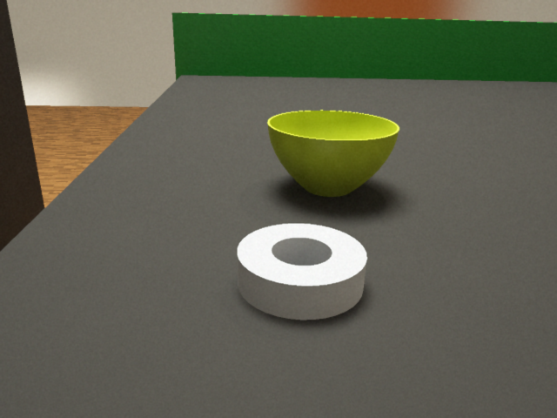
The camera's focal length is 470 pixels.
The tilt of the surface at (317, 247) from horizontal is 90 deg.
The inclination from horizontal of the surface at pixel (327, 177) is 56 deg.
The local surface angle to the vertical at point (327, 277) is 90 deg.
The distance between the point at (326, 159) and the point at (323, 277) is 12.6 centimetres.
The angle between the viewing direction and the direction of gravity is 67 deg.
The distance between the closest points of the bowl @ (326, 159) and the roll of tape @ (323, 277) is 6.9 centimetres.
